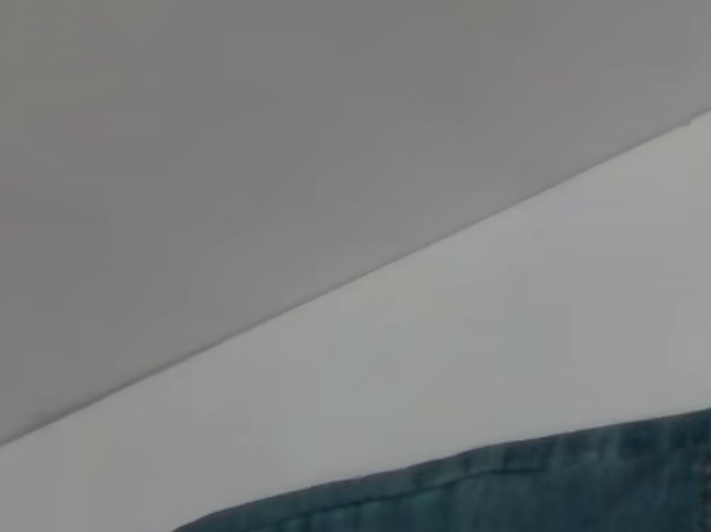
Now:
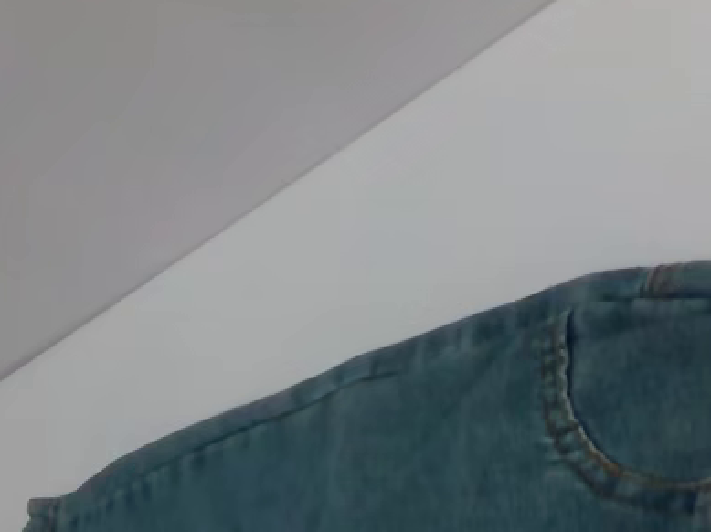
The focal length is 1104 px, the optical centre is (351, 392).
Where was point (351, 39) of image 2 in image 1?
[502, 125]
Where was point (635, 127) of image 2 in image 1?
out of view
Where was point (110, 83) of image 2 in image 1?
[254, 143]
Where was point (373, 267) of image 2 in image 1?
[503, 354]
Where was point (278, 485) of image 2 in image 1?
out of view
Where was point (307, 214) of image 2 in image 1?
[430, 288]
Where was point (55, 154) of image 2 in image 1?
[185, 204]
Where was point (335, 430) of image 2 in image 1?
[460, 520]
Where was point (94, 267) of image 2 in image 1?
[200, 313]
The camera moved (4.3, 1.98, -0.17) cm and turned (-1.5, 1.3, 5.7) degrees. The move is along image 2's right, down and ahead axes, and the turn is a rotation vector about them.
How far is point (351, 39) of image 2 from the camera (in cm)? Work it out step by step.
Match in image 1: (502, 125)
Lens distortion: small
Corrected for the turn = (502, 125) rotated by (1.5, -1.3, -5.7) degrees = (449, 82)
Parallax in x = 449 - 351 = 98 px
Pixels from centre = 449 - 351 = 98 px
Depth = (focal length * move right - pixels from centre * move ahead) / parallax = (1104 * 4.3 - 98 * (-0.17)) / 98 = (4747.2 - (-16.66)) / 98 = 4763.86 / 98 = 48.6 cm
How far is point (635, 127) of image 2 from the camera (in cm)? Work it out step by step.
Match in image 1: out of view, so can't triangulate
Estimated depth: about 39.3 cm
